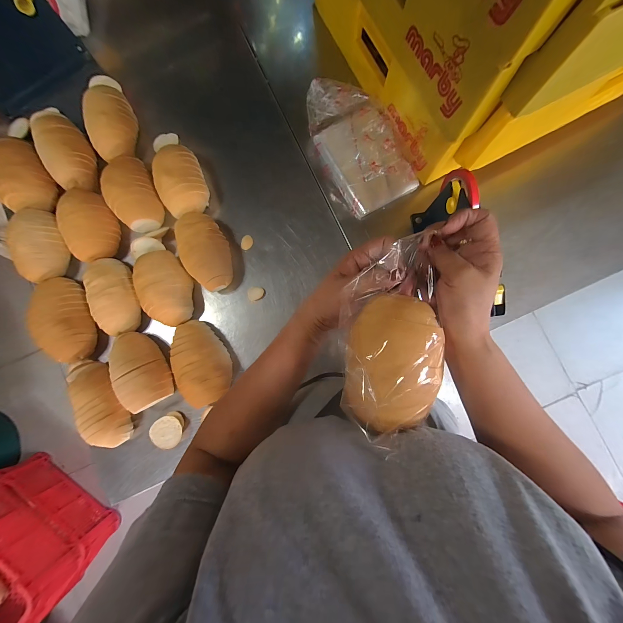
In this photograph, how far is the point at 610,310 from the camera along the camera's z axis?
3.628 ft

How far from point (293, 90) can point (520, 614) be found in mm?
788

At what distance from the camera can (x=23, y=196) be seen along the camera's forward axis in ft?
1.546

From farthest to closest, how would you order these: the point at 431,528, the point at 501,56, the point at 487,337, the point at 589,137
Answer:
the point at 589,137 → the point at 501,56 → the point at 487,337 → the point at 431,528

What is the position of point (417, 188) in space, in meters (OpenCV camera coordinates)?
(0.207, -0.240, 0.510)

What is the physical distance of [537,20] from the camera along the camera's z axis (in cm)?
24.0

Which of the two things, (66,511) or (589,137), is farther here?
(66,511)

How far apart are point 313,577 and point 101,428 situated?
0.460 meters

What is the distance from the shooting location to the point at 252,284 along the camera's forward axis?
1.669 feet

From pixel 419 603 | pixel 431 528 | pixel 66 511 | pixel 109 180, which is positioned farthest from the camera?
pixel 66 511

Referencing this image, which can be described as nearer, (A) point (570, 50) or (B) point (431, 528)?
(B) point (431, 528)

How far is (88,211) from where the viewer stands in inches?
17.92

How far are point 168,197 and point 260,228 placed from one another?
16.9cm

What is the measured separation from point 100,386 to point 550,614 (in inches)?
22.42

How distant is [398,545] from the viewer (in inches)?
6.29

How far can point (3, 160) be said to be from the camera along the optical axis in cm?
44.8

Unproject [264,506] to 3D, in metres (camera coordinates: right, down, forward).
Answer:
(-0.033, 0.137, 0.184)

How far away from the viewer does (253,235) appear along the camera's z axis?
1.692 feet

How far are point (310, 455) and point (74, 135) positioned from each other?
27.17 inches

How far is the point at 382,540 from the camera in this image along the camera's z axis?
158 mm

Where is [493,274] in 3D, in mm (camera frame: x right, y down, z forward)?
(159, -32, 229)

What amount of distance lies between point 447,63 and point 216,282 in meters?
0.464

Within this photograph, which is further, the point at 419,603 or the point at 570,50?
the point at 570,50
